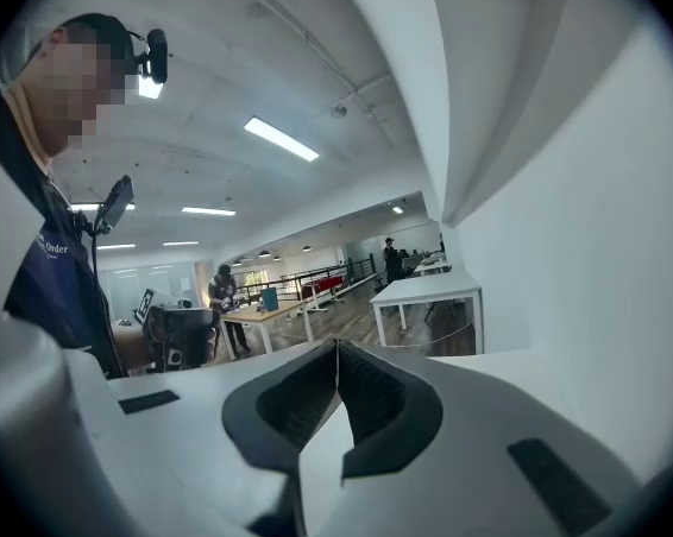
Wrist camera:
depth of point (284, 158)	3.15 metres
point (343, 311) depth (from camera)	4.35 metres
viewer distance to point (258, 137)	2.38 metres
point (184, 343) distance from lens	0.22 metres
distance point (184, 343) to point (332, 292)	5.46 metres
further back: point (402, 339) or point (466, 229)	point (402, 339)
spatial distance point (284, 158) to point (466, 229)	3.40 metres
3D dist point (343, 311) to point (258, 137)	4.06 metres
